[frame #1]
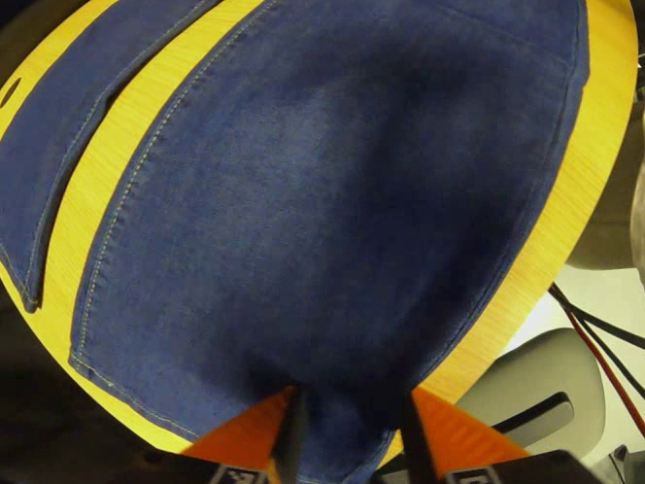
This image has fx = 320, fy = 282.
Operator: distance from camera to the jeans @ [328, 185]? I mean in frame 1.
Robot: Roughly 11.6 centimeters
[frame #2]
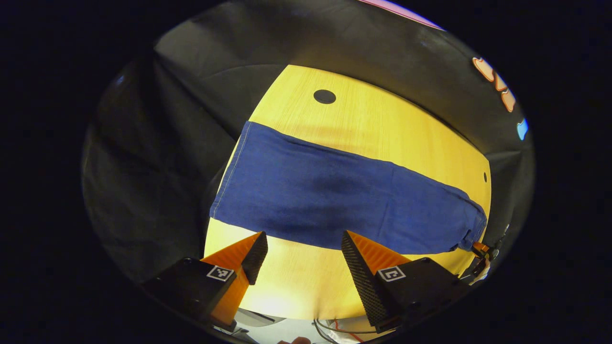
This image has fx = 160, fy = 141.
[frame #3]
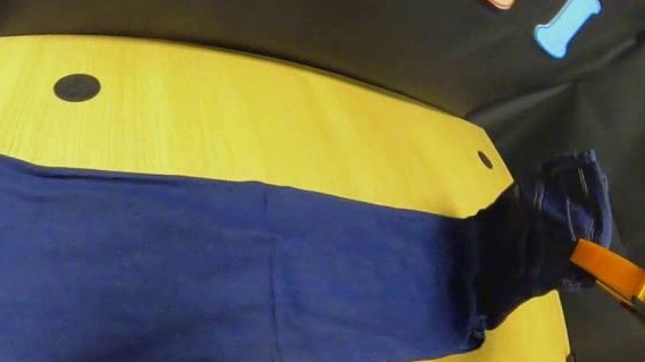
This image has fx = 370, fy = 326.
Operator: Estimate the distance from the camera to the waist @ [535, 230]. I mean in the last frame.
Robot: Roughly 39.0 centimeters
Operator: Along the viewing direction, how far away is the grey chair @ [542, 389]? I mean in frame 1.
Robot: Roughly 32.3 centimeters
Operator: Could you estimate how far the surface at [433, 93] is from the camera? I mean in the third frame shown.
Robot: Roughly 73.4 centimeters
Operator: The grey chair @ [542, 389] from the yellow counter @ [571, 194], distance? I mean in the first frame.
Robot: Roughly 40.9 centimeters
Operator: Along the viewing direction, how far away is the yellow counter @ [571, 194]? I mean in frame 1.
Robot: Roughly 10.1 centimeters
